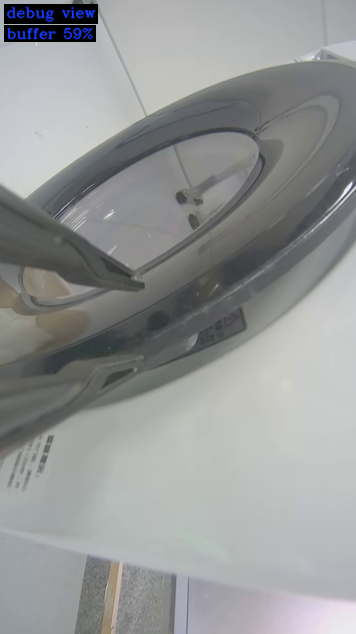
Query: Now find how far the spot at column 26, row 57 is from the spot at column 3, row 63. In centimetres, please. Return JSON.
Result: {"value_cm": 13.0}
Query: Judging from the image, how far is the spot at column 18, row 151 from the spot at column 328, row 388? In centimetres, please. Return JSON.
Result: {"value_cm": 100.1}
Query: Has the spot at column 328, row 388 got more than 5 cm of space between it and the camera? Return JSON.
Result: {"value": true}
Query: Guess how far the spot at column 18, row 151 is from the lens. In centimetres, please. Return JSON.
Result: {"value_cm": 76.2}
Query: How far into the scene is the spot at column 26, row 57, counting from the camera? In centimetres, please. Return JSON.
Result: {"value_cm": 86.3}
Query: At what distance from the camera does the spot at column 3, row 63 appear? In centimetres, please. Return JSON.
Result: {"value_cm": 78.1}
